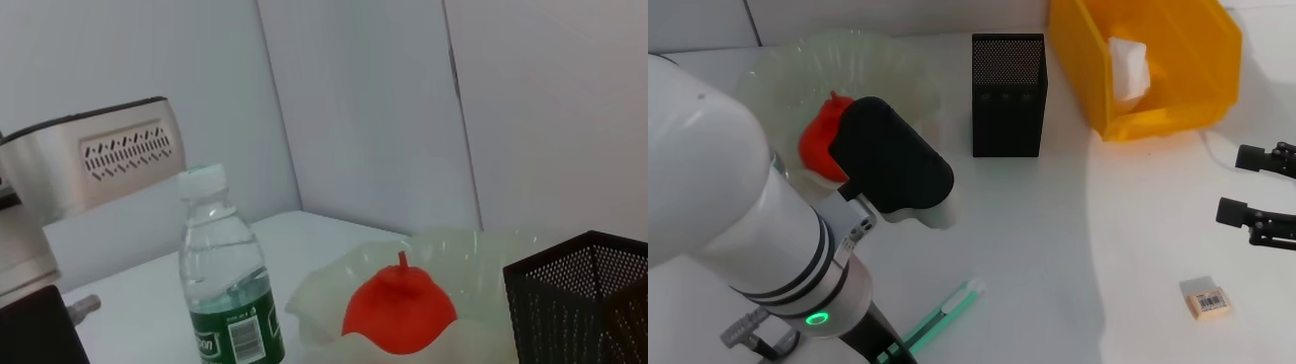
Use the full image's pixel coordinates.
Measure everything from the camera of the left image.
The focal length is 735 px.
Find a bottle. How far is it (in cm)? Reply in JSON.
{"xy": [232, 307], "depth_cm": 51.5}
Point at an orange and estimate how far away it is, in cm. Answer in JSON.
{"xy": [398, 310], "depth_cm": 53.3}
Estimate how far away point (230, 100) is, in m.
1.034
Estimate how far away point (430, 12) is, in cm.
73.0
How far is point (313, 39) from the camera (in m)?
0.939
